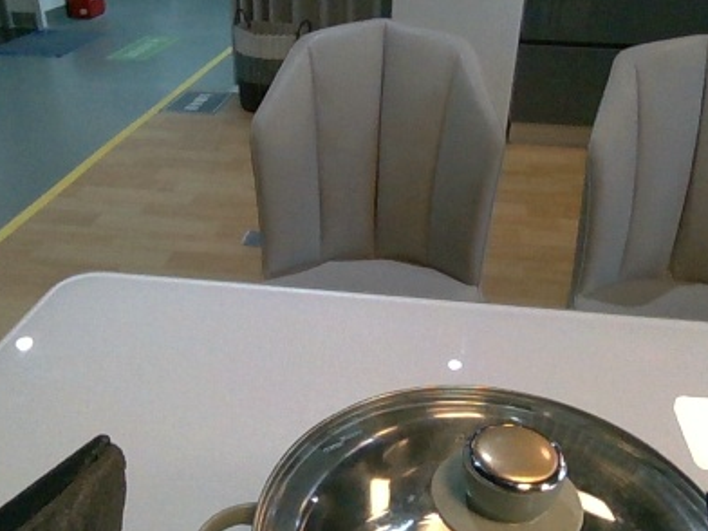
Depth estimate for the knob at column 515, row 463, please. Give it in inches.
12.5 inches
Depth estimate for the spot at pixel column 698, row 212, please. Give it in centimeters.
142.7 centimeters
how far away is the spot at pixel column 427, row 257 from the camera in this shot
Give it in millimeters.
1534 millimeters
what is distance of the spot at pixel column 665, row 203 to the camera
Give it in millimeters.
1416 millimeters
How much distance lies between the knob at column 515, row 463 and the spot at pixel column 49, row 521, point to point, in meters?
0.268 meters
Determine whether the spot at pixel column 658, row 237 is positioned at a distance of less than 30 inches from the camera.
nope
